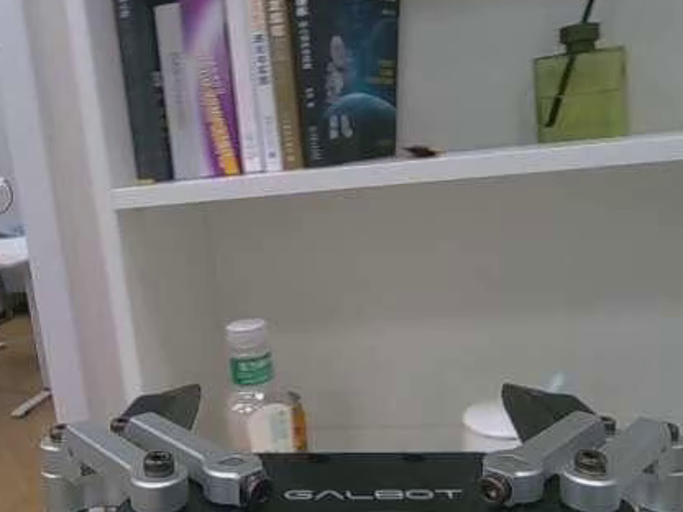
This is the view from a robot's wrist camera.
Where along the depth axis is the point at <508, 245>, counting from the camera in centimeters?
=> 30.6 cm
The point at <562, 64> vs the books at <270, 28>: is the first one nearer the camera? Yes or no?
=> no
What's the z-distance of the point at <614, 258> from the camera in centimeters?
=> 30.0 cm
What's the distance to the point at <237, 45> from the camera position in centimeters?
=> 23.1 cm
